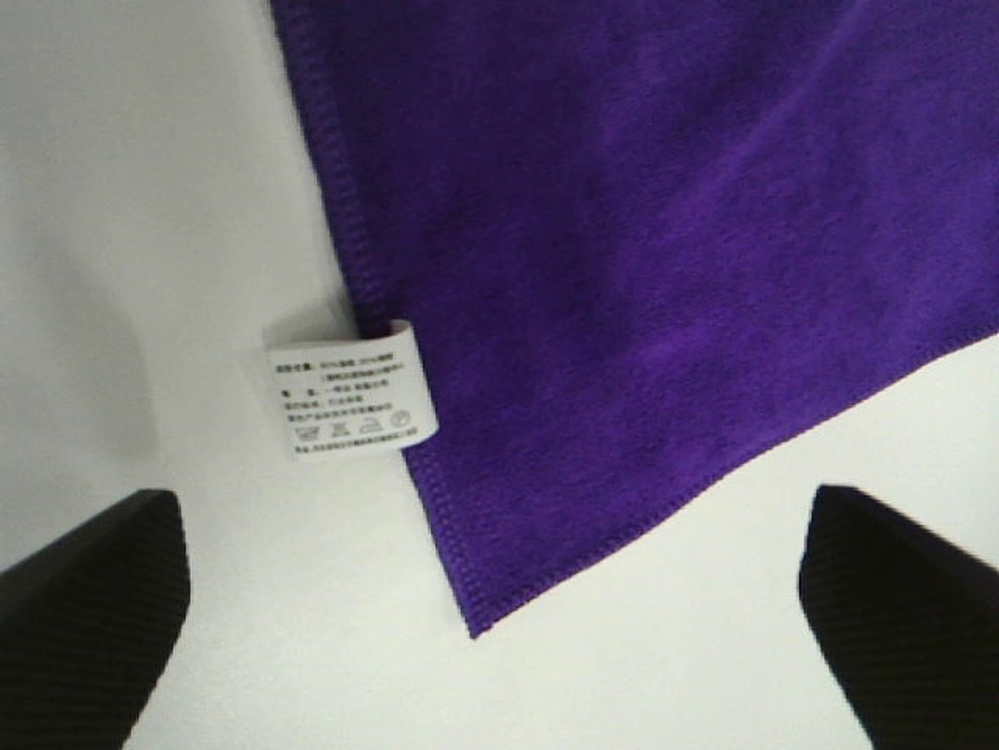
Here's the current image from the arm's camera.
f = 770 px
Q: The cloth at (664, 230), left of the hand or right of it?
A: Right.
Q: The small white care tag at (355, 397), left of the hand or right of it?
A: Left.
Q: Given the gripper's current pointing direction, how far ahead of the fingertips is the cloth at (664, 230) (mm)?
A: 78 mm.
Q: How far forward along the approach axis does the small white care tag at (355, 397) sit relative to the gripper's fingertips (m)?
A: 0.036 m.
